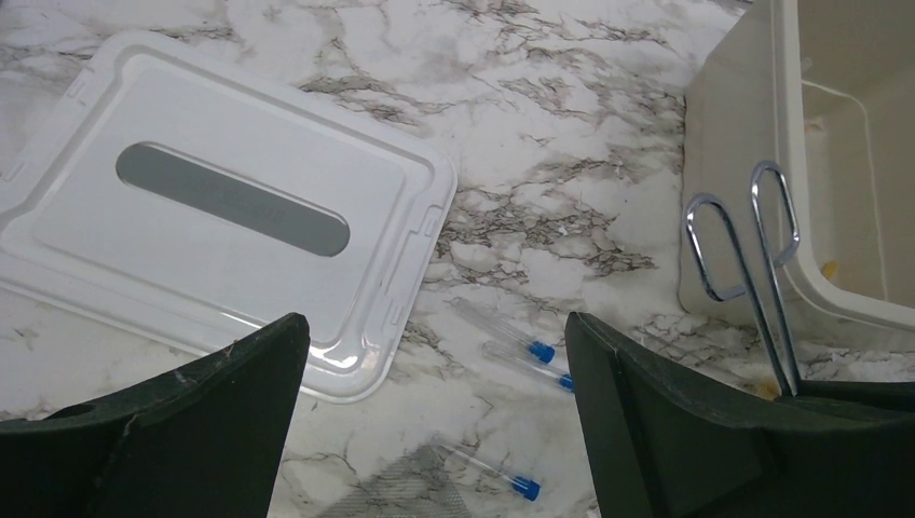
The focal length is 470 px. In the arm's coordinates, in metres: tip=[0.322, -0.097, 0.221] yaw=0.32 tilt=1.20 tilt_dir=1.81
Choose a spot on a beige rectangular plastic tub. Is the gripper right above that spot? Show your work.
Beige rectangular plastic tub: pixel (776, 118)
Spot straight below the gripper: (390, 379)
Offset right in the picture ≈ 0.233 m
Offset up in the picture ≈ 0.157 m
Picture right, in the arm's axes = (cos(yaw), sin(yaw)) = (cos(0.32), sin(0.32)) = (0.949, 0.315)
Picture up, in the arm's axes = (-sin(yaw), cos(yaw)) = (-0.315, 0.949)
Move = offset right × picture right + offset up × picture up = 0.233 × (0.949, 0.315) + 0.157 × (-0.315, 0.949) = (0.172, 0.222) m
New position = tip + move = (0.322, -0.097) + (0.172, 0.222) = (0.494, 0.125) m
Distance to move = √(0.172² + 0.222²) = 0.281 m
Lined up (within 0.02 m)? 0.281 ≥ 0.02, so no
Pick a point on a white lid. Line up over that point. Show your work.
White lid: pixel (217, 205)
Spot straight below the gripper: (390, 379)
Offset right in the picture ≈ -0.130 m
Offset up in the picture ≈ 0.118 m
Picture right, in the arm's axes = (cos(yaw), sin(yaw)) = (cos(0.32), sin(0.32)) = (0.949, 0.315)
Picture up, in the arm's axes = (-sin(yaw), cos(yaw)) = (-0.315, 0.949)
Move = offset right × picture right + offset up × picture up = -0.130 × (0.949, 0.315) + 0.118 × (-0.315, 0.949) = (-0.161, 0.071) m
New position = tip + move = (0.322, -0.097) + (-0.161, 0.071) = (0.161, -0.026) m
Distance to move = √((-0.161)² + 0.071²) = 0.176 m
Lined up to begin with (within 0.02 m)? 0.176 ≥ 0.02, so no
